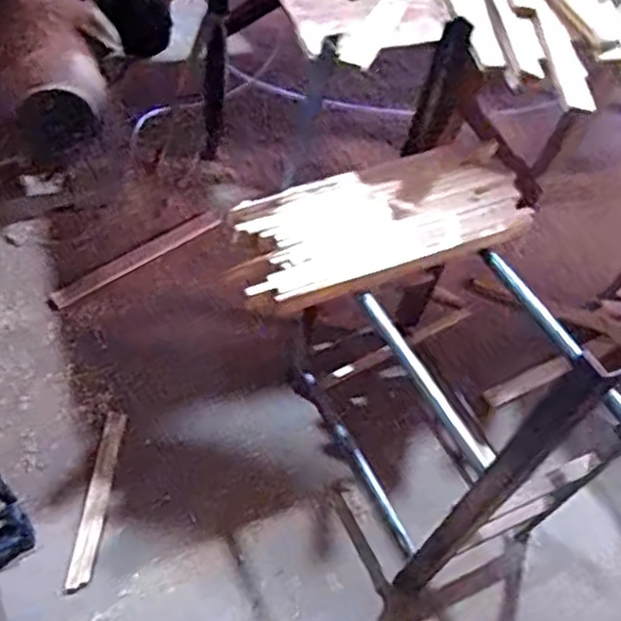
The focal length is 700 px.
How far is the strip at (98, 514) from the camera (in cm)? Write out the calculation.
Edges: (120, 412), (74, 593)
Physical span ~ 37.4 cm
Span in pixels = sqrt((120 - 74)**2 + (593 - 412)**2) = 187 px
Distance = focal length * physical span / span in pixels = 700 * 37.4 / 187 = 140.0 cm
